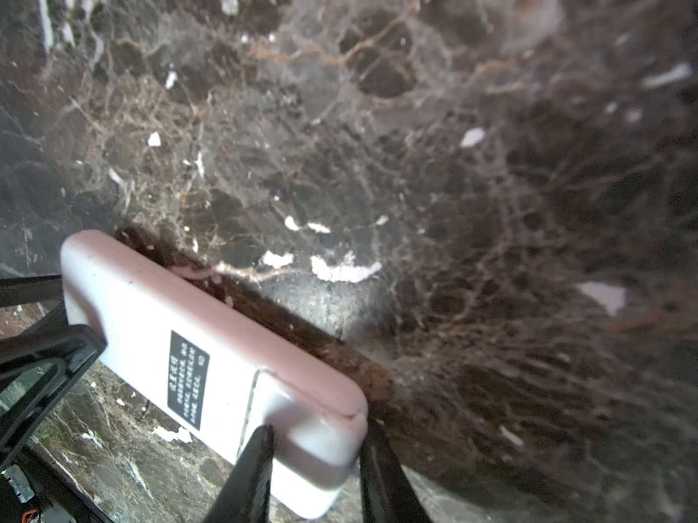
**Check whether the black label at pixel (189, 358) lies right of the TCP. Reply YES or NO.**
NO

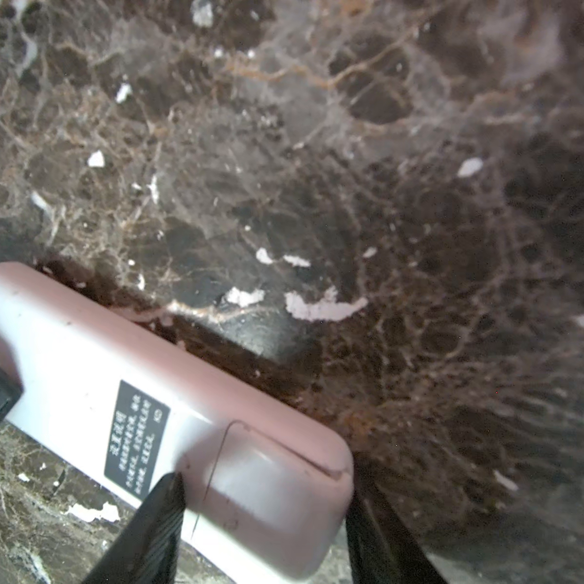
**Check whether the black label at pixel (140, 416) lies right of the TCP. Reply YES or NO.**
NO

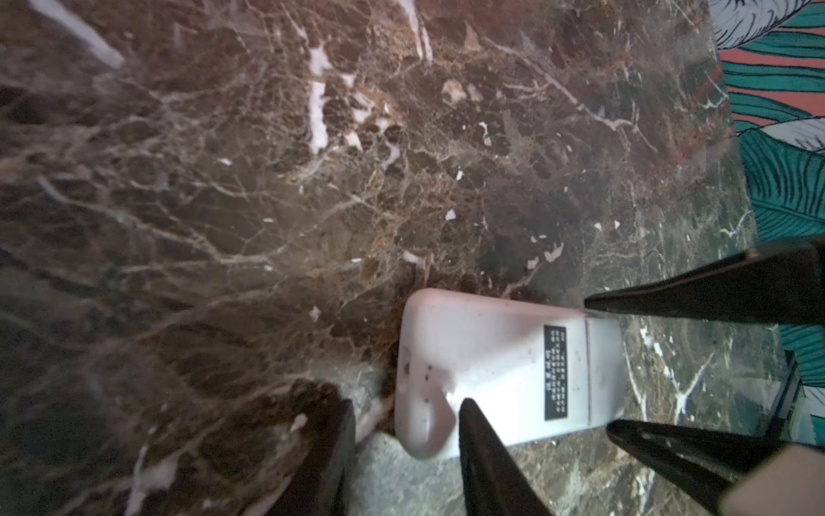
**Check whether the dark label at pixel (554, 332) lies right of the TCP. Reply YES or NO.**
YES

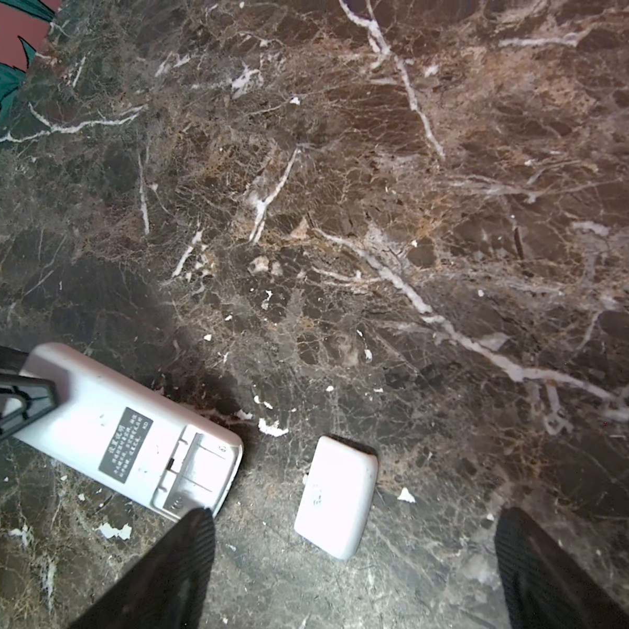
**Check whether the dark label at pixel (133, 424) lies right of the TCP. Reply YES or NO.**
NO

